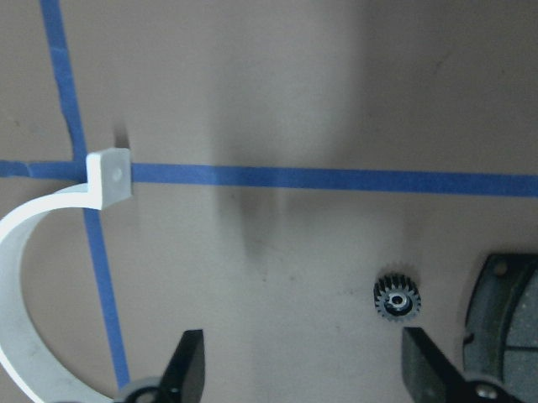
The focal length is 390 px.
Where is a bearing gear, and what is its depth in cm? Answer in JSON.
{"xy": [397, 297], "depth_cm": 18.9}
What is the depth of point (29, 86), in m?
0.190
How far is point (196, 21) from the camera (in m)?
0.167
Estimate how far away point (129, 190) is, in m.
0.197
